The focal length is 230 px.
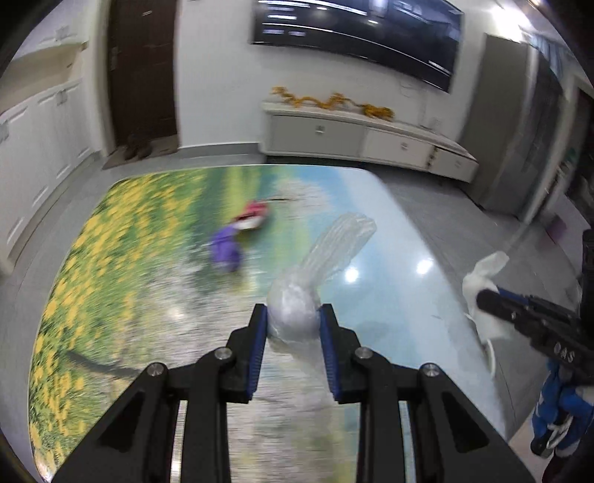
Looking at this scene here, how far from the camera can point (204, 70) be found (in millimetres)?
1036

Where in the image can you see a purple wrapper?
(225,249)

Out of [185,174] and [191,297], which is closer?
[191,297]

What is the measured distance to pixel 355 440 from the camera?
139mm

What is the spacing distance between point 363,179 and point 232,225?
308mm

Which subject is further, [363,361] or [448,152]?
[448,152]

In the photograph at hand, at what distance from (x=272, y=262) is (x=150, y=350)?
0.170m

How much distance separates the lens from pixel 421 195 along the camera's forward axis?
145.3 centimetres

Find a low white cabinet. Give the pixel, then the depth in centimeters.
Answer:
[364,138], 129.4 centimeters

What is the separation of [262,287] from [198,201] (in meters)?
0.193

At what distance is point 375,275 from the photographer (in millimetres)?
269

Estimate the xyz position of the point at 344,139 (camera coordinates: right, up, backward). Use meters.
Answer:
(0.318, 0.697, -1.291)

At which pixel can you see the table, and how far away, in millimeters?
[149, 297], 214 millimeters

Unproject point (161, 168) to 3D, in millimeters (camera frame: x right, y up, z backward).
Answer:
(-952, 588, -1363)

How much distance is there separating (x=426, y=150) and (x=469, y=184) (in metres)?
0.690

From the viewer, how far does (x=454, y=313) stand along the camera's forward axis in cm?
23.7

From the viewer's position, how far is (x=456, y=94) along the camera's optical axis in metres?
1.266

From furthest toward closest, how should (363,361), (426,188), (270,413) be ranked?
(426,188)
(270,413)
(363,361)

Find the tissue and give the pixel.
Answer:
(483, 275)

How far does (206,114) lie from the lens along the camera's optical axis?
127.8 cm

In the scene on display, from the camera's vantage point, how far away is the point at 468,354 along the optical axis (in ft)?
0.639

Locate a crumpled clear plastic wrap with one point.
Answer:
(323, 260)
